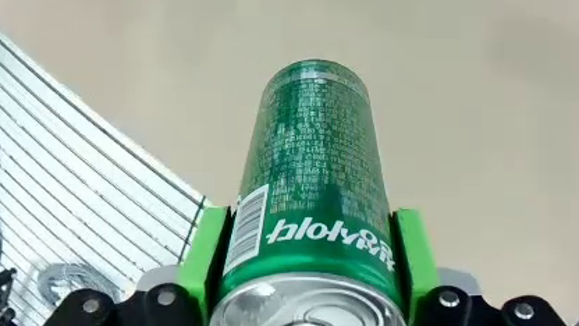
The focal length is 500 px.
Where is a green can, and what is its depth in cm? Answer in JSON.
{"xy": [308, 314], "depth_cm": 10.7}
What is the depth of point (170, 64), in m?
0.498
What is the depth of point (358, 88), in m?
0.200
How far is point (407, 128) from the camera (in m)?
0.468
